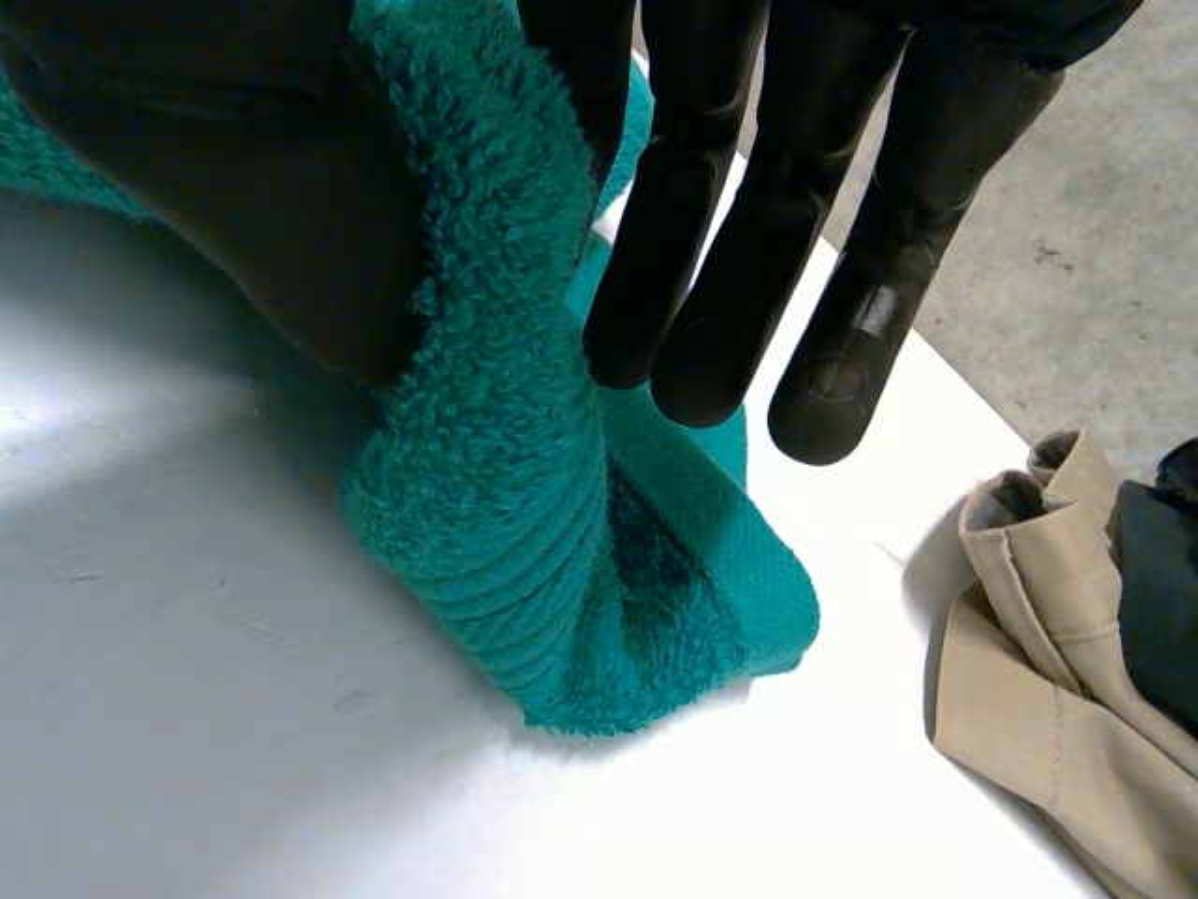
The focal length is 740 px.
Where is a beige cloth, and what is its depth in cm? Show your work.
Position in the image: (1041, 710)
Opposite edges: (934, 727), (1123, 668)
Size in pixels = √((1123 − 934)² + (727 − 668)²) = 198 px
True size ≈ 5.6 cm
Depth = focal length × true size ÷ size in pixels = 740 × 5.6 ÷ 198 = 20.9 cm
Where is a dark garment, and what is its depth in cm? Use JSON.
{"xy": [1154, 532], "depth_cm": 25.6}
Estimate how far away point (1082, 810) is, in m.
0.21
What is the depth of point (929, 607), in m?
0.28
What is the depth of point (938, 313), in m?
0.61
